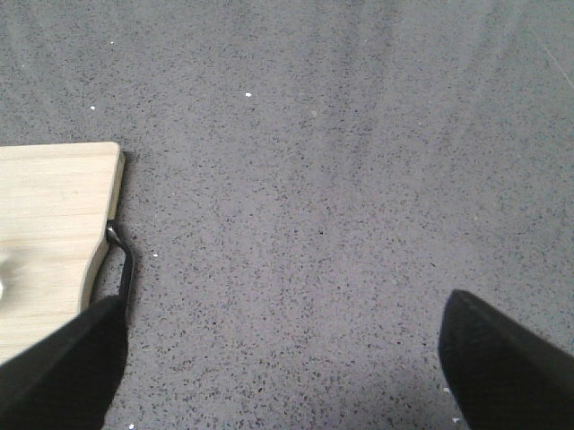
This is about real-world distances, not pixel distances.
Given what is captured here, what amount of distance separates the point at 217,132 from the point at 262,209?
0.334 feet

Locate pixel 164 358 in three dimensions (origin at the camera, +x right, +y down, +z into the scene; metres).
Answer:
(-0.083, 0.102, 0.293)

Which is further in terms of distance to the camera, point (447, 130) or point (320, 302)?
point (447, 130)

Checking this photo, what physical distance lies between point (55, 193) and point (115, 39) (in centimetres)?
23.7

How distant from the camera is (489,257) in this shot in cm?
34.6

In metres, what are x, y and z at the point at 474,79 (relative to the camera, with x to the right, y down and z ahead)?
(0.200, -0.137, 0.479)

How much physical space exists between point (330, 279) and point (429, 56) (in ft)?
1.015

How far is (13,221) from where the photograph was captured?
1.093 ft

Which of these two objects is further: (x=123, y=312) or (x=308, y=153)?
(x=308, y=153)

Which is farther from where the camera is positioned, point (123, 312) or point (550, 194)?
point (550, 194)

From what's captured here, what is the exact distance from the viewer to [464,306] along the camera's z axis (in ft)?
0.347

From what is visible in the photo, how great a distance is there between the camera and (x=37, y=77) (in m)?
0.461

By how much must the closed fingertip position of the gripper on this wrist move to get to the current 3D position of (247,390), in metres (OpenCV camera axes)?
(-0.028, 0.086, 0.166)

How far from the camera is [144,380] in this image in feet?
0.935

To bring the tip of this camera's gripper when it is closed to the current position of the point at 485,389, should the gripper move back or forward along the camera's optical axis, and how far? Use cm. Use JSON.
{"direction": "back", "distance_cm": 1.9}

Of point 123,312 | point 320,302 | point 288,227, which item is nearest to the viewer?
point 123,312

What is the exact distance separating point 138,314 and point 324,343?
132mm

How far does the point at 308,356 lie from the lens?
0.296 metres

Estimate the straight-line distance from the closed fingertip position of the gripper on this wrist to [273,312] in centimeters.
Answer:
20.3

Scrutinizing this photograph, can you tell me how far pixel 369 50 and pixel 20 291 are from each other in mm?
416

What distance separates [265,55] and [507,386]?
460 millimetres

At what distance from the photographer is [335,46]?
0.509 metres

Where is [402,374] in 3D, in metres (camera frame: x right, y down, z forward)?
(0.074, 0.111, 0.292)

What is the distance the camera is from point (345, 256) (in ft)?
1.126

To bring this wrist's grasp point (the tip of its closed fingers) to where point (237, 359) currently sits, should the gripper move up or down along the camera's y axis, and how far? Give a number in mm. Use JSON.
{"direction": "down", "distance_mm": 71}

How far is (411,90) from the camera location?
46.5 cm

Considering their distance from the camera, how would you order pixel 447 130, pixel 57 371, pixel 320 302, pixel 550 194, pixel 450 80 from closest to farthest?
pixel 57 371 < pixel 320 302 < pixel 550 194 < pixel 447 130 < pixel 450 80
